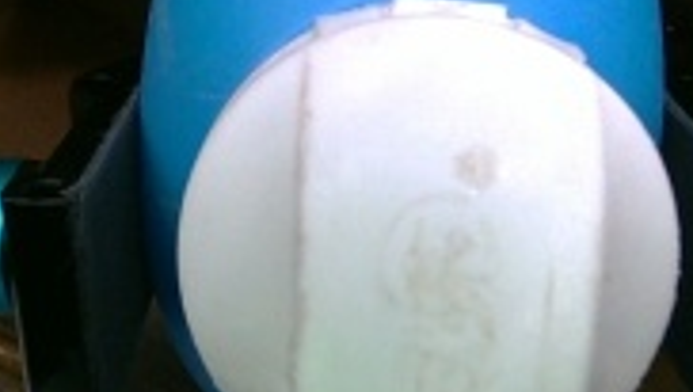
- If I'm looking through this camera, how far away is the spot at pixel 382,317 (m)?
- The camera is separated from the spot at pixel 382,317 by 0.059 m.
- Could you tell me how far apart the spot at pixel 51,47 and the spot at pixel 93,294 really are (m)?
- Between the spot at pixel 51,47 and the spot at pixel 93,294, the distance is 0.142 m.
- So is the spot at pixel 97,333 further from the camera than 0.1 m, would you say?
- No
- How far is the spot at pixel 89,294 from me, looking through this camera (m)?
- From the lens, the spot at pixel 89,294 is about 0.079 m away.
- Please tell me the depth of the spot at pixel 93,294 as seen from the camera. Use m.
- From the lens, the spot at pixel 93,294 is about 0.080 m away.
